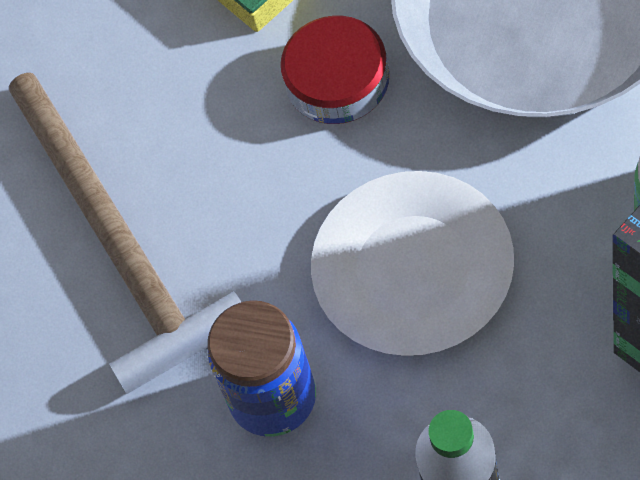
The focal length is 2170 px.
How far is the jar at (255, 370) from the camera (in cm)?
155.0
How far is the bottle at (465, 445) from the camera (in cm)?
149.4
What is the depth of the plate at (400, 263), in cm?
166.5
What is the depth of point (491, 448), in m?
1.496
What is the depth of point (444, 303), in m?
1.652
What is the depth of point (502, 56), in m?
1.740
